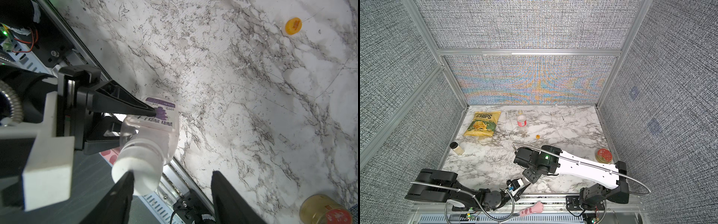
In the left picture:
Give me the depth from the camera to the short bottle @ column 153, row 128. 14.9 cm
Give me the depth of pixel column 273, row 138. 31.2 cm
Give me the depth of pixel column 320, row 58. 28.5 cm
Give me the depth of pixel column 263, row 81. 28.9 cm
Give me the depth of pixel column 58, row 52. 25.5 cm
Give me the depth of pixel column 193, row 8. 26.0 cm
